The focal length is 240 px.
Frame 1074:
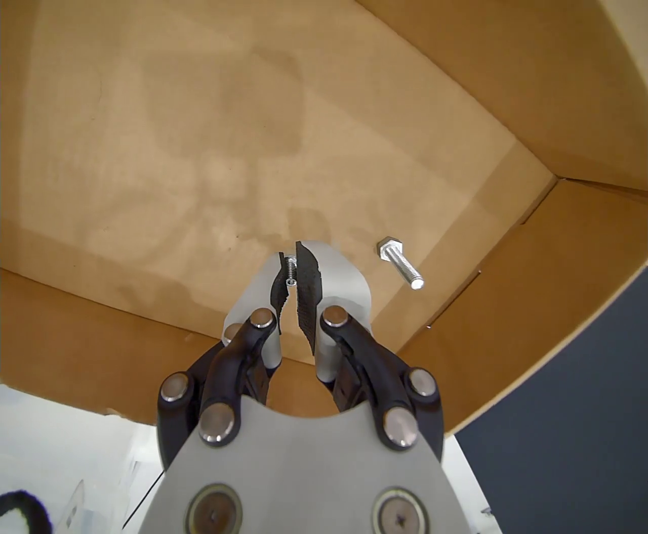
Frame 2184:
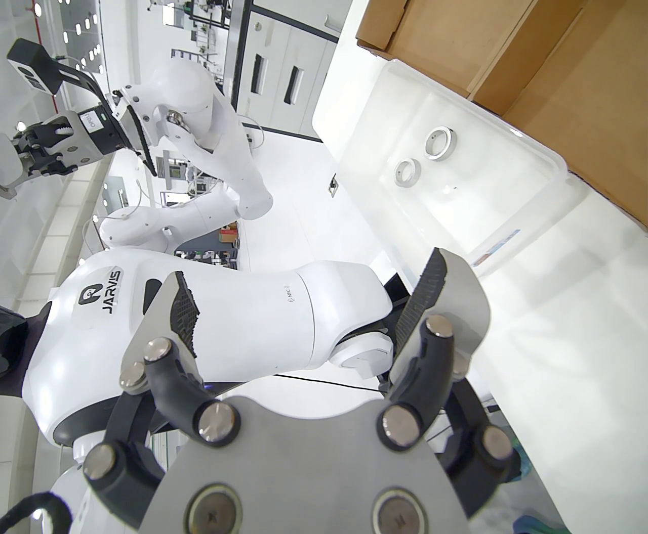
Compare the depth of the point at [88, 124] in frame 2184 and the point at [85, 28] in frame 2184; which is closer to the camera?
I'd say the point at [88, 124] in frame 2184.
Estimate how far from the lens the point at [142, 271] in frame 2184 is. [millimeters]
The point at [142, 271] in frame 2184 sits about 375 mm away.
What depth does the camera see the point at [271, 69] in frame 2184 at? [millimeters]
Roughly 799 mm from the viewpoint.
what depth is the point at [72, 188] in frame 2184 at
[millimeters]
Approximately 4258 mm.
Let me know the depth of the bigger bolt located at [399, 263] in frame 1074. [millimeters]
The camera is 128 mm from the bigger bolt located at [399, 263] in frame 1074.
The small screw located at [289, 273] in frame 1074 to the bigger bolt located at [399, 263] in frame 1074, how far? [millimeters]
About 59 mm, straight-line.
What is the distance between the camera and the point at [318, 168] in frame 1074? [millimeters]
About 124 mm.
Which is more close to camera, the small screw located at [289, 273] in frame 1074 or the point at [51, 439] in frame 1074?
The small screw located at [289, 273] in frame 1074.
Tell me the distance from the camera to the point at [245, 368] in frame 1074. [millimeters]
I'd say 73 mm.
